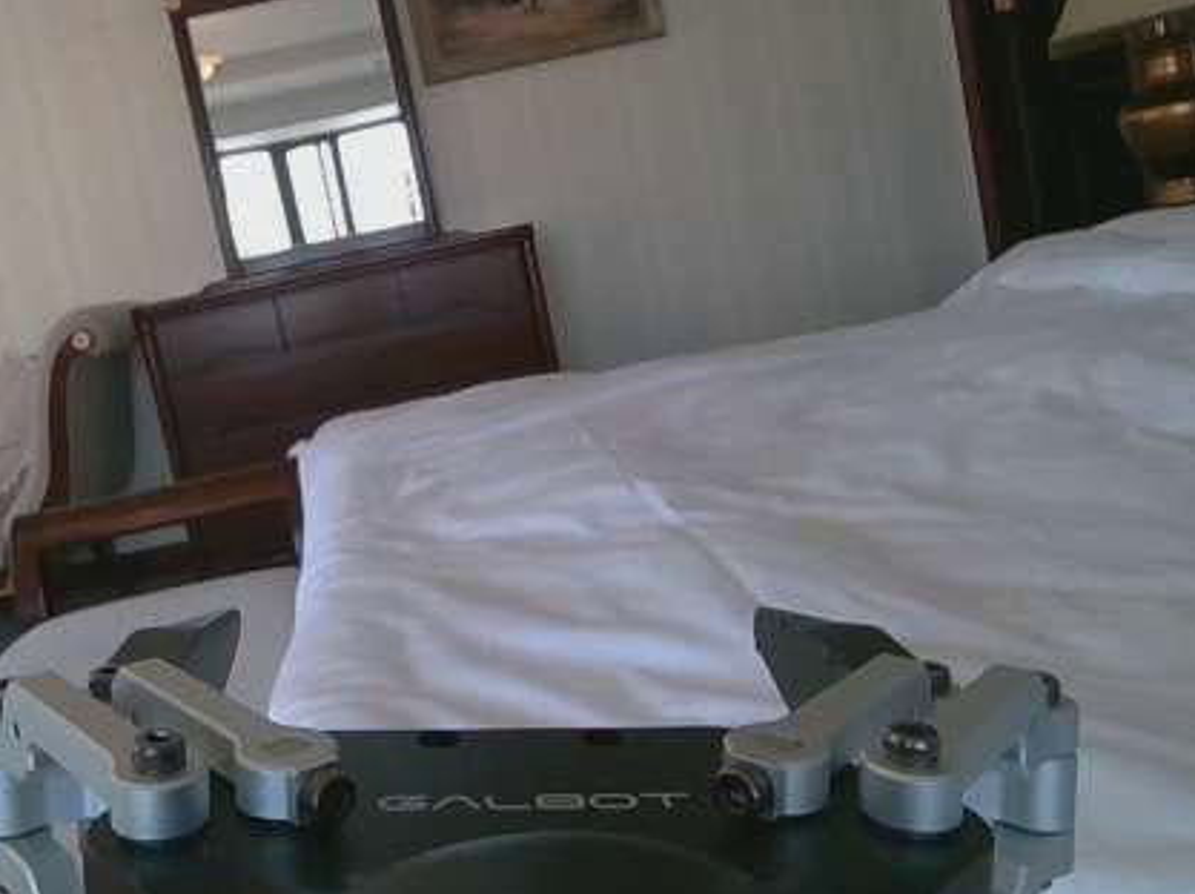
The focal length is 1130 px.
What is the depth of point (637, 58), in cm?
368.2
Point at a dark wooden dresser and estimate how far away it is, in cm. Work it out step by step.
Location: (256, 359)
Edge pixels: (156, 391), (545, 305)
Apparent span = √((545 − 156)² + (391 − 305)²) = 398 px
Physical span ≈ 112.9 cm
Depth = focal length × physical span / apparent span = 1130 × 112.9 / 398 = 320.5 cm
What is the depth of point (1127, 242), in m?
1.661
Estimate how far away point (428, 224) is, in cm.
362.7
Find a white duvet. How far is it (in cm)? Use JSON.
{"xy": [1078, 471], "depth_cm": 77.5}
